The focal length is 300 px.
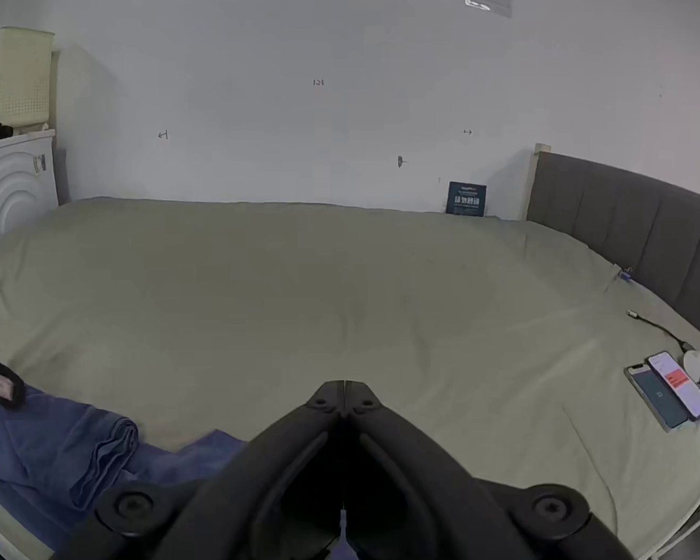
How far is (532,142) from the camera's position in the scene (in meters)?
1.072

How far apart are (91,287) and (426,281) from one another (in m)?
0.654

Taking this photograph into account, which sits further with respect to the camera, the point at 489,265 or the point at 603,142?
the point at 603,142

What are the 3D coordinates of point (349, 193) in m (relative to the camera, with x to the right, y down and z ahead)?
(-0.002, -0.338, 1.154)

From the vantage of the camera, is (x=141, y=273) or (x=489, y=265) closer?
(x=141, y=273)

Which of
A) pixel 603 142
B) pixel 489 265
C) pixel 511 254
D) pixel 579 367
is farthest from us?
pixel 603 142

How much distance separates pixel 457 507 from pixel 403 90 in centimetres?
121.3

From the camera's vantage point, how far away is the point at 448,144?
42.62 inches

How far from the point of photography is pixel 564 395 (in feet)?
1.070

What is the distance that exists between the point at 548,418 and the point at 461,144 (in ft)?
3.541

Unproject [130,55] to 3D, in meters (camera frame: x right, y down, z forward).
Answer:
(-0.938, -0.916, 0.805)

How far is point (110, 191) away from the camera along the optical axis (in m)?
1.070

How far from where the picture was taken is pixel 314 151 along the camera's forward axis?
3.516 feet

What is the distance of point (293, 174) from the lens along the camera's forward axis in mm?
1106

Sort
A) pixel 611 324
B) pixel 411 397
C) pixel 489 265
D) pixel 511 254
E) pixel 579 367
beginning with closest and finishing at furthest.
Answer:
pixel 411 397 → pixel 579 367 → pixel 611 324 → pixel 489 265 → pixel 511 254

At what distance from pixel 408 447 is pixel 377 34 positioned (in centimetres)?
124.2

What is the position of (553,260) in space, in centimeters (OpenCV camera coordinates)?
(54.6, -4.1, 69.8)

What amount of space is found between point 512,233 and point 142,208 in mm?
1287

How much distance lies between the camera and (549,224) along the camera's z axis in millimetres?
974

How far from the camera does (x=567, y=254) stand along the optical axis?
730 mm

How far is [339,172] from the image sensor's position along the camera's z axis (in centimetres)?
111.4

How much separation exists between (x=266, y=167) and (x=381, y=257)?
2.248 feet

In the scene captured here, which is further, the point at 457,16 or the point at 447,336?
the point at 457,16
